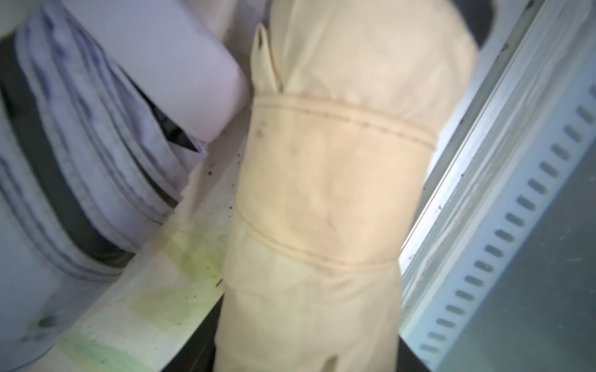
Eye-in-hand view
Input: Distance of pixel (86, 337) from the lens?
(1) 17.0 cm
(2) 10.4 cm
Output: (2)
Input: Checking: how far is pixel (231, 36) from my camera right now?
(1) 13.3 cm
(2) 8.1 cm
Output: (2)
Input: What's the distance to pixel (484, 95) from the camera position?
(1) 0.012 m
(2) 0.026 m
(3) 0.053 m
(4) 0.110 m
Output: (4)
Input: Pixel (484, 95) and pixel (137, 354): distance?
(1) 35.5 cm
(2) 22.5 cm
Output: (2)
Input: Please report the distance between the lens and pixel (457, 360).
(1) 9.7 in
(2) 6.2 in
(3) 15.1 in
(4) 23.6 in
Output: (2)
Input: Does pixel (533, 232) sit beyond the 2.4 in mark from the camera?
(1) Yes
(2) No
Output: (1)
